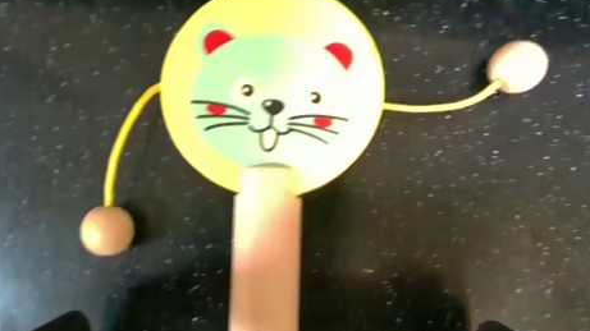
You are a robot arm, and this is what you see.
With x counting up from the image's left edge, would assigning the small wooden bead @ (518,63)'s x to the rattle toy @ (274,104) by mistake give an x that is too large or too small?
Too large.

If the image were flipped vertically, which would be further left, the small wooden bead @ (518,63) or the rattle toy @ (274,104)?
The rattle toy.

